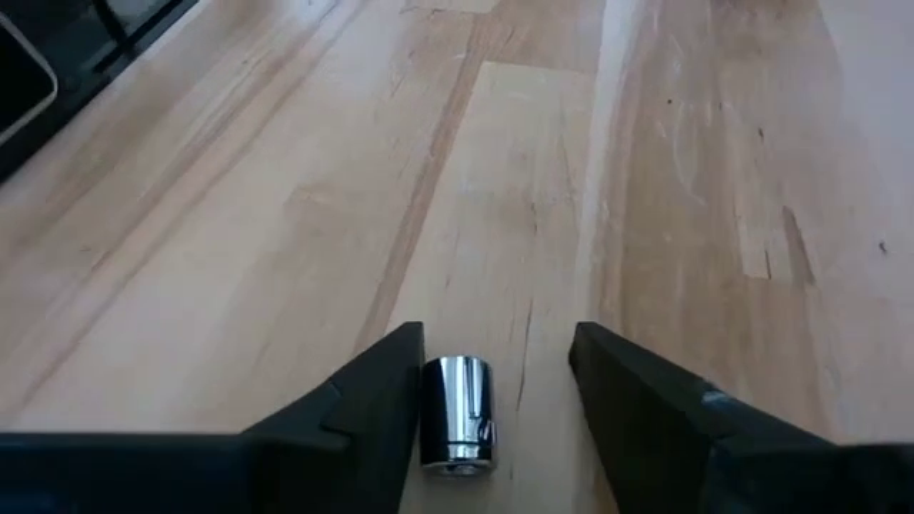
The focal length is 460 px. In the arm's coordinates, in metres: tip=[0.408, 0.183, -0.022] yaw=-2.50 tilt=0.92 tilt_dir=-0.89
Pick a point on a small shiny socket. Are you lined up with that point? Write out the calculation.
Small shiny socket: pixel (457, 414)
Going straight down, the gripper lands at: (504, 338)
Error right in the picture: about -0.009 m
Error up in the picture: about -0.025 m
Picture right, in the arm's axes = (cos(yaw), sin(yaw)) = (cos(-2.50), sin(-2.50)) = (-0.801, -0.598)
Picture up, in the arm's axes = (-sin(yaw), cos(yaw)) = (0.598, -0.801)
Move = error right * picture right + error up * picture up = -0.009 * (-0.801, -0.598) + (-0.025) * (0.598, -0.801) = (-0.008, 0.025) m
New position = tip + move = (0.408, 0.183) + (-0.008, 0.025) = (0.400, 0.208) m
Distance to move = sqrt((-0.008)^2 + 0.025^2) = 0.026 m
Lined up (within 0.02 m)? 0.026 >= 0.02, so no
